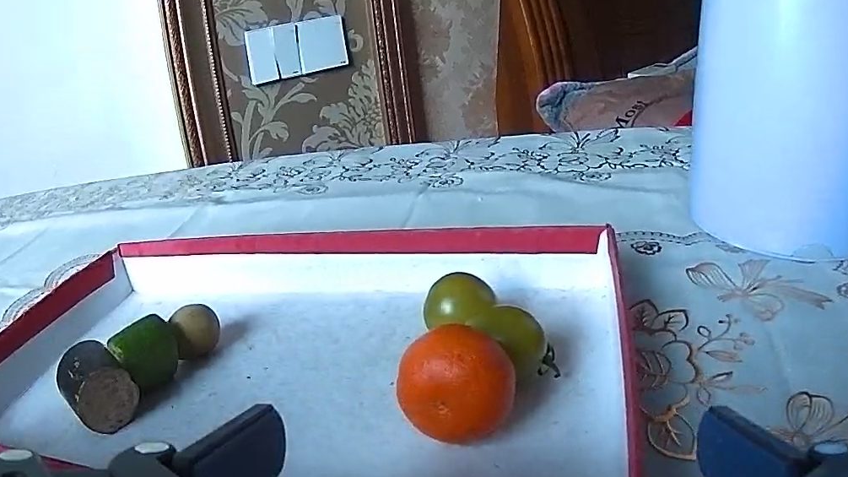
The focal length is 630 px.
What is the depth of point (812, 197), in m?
0.333
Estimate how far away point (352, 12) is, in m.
1.013
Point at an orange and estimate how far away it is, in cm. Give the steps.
Location: (456, 379)
Opposite edges: (396, 383), (515, 383)
Size in the image = 515 - 396 = 119 px
True size ~ 4.3 cm
Distance = focal length * true size / size in the image = 630 * 4.3 / 119 = 22.8 cm
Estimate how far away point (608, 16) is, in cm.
129.0
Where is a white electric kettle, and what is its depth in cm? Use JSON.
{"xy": [807, 120], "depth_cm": 32.2}
